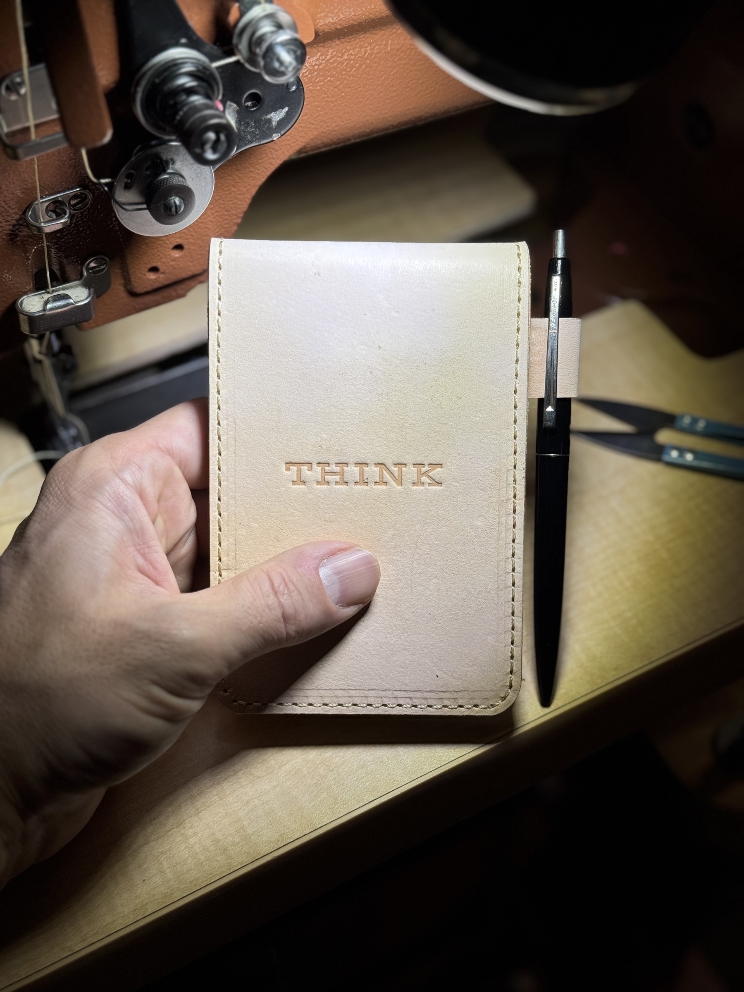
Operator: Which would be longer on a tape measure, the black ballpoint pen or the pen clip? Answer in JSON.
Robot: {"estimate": "black ballpoint pen"}
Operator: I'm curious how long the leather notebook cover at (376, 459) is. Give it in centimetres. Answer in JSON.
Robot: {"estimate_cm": 13.2}
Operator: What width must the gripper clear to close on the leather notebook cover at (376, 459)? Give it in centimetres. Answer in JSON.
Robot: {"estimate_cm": 8.8}
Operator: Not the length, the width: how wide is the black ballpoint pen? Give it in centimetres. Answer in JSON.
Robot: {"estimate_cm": 0.8}
